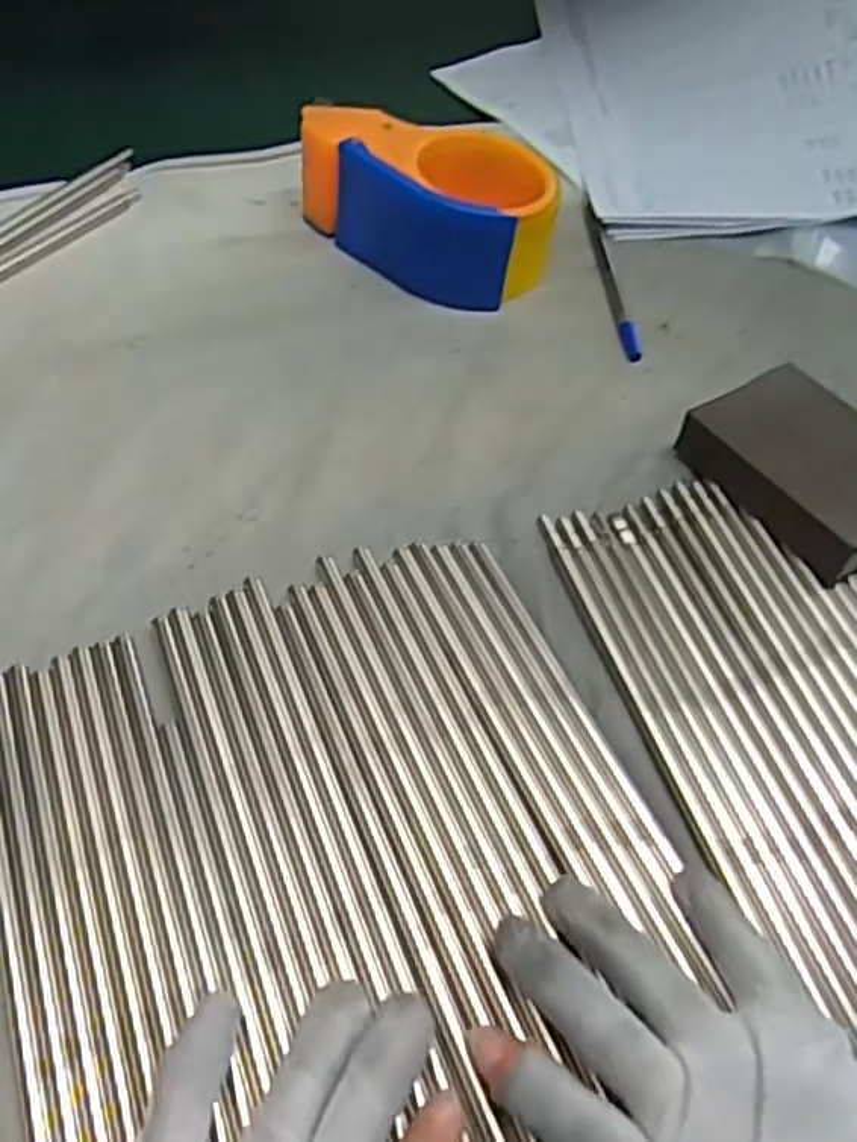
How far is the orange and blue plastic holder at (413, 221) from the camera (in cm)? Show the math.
Edge pixels: (302, 206), (560, 206)
Physical span across the view ≈ 13.9 cm
Span in the image = 560 - 302 = 258 px
Focal length ≈ 910 px
Distance from the camera = focal length · physical span / span in the image = 910 · 13.9 / 258 = 49.0 cm
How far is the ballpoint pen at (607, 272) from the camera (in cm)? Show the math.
Edge pixels: (582, 197), (637, 362)
Physical span across the view ≈ 9.6 cm
Span in the image = √((637 - 582)² + (362 - 197)²) = 174 px
Distance from the camera = focal length · physical span / span in the image = 910 · 9.6 / 174 = 50.2 cm
